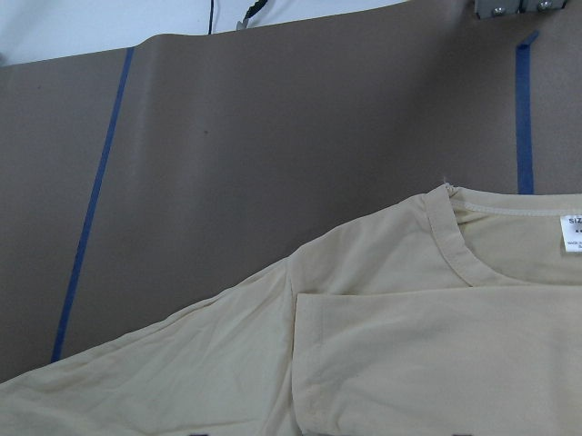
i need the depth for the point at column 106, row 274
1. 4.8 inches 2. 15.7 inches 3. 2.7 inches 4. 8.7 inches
2.
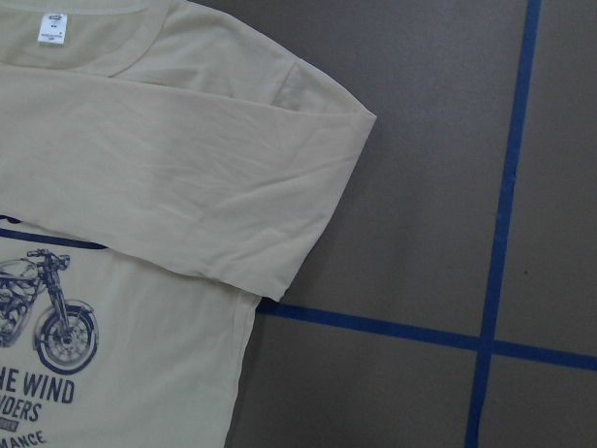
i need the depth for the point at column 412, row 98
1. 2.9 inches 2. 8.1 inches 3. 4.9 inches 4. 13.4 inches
4.
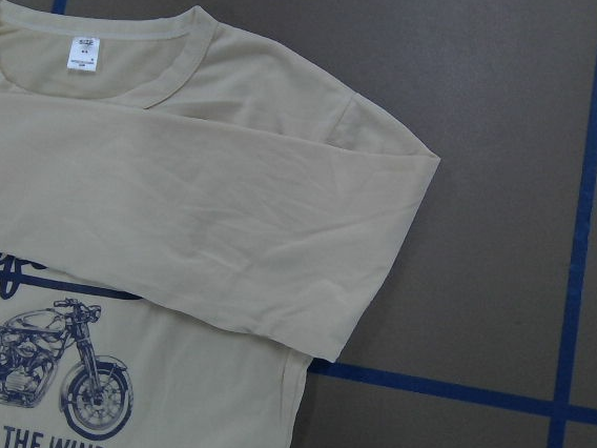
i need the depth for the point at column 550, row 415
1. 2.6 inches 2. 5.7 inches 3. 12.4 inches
3.
